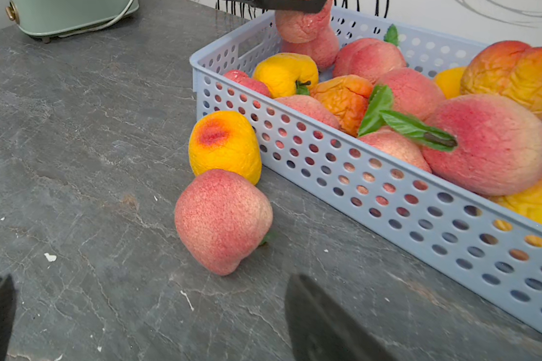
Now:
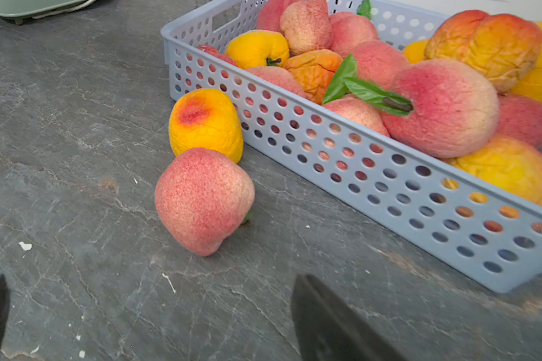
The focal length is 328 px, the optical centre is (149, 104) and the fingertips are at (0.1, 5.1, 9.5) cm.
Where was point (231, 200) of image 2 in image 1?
[249, 222]
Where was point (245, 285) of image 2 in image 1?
[262, 306]
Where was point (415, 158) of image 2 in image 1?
[461, 197]
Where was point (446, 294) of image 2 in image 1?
[470, 327]
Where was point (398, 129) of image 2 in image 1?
[441, 164]
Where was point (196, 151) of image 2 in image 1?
[215, 173]
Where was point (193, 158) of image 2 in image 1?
[212, 179]
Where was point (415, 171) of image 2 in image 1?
[463, 210]
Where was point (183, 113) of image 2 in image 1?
[203, 134]
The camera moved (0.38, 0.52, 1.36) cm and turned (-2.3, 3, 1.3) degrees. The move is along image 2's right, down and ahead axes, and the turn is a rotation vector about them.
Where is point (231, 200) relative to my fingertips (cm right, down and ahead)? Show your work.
In image 1: (249, 222)
Lens distortion: small
Without the rotation = (249, 222) rotated by (2.3, -3, -1.3) degrees = (232, 204)
Parallax in y = 204 − 200 = 4 px, too small to triangulate
Depth ≈ 21.5 cm
Right of the camera ≈ 5.4 cm
Down from the camera ≈ 5.9 cm
Offset = (right, down, depth) − fingertips = (5.4, 5.9, 21.5) − (0.1, 5.1, 9.5) = (5.3, 0.8, 12.0) cm
If I closed now, would that point be between the fingertips? no
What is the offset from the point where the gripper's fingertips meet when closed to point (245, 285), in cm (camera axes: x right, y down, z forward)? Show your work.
In image 1: (262, 306)
Lens distortion: small
Without the rotation = (262, 306) rotated by (2.3, -3, -1.3) degrees = (245, 283)
Parallax in y = 283 − 285 = -2 px, too small to triangulate
Depth ≈ 23.7 cm
Right of the camera ≈ 7.0 cm
Down from the camera ≈ 12.2 cm
Offset = (right, down, depth) − fingertips = (7.0, 12.2, 23.7) − (0.1, 5.1, 9.5) = (6.9, 7.1, 14.2) cm
If I closed now, would that point be between the fingertips? no
